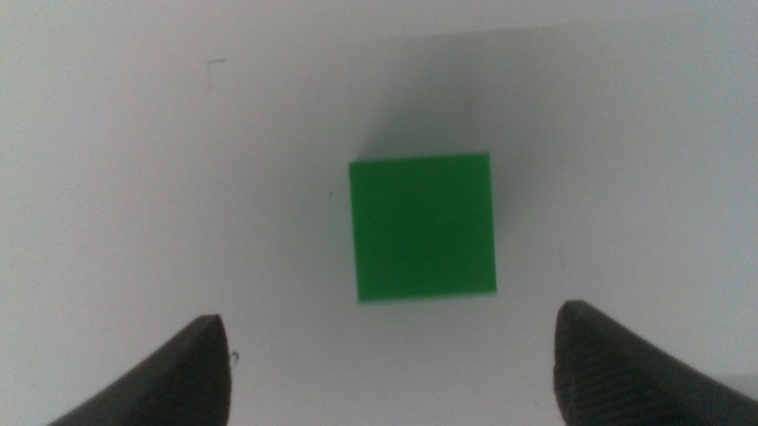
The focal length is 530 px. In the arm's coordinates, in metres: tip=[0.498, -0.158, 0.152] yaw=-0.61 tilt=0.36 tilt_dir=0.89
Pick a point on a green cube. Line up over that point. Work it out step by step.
Green cube: at (422, 197)
Going straight down, the gripper lands at: (391, 296)
Gap right in the image ~ 0.011 m
Gap up in the image ~ 0.032 m
Image right, in the arm's axes = (cos(yaw), sin(yaw)) = (cos(-0.61), sin(-0.61)) = (0.820, -0.573)
Image up, in the arm's axes = (-sin(yaw), cos(yaw)) = (0.573, 0.820)
Move = gap right * image right + gap up * image up = 0.011 * (0.820, -0.573) + 0.032 * (0.573, 0.820) = (0.027, 0.020) m
Goal = tip + move = (0.498, -0.158) + (0.027, 0.020) = (0.525, -0.138) m
Distance to move = sqrt(0.027**2 + 0.020**2) = 0.034 m
Lined up to begin with (within 0.02 m)? 0.034 >= 0.02, so no
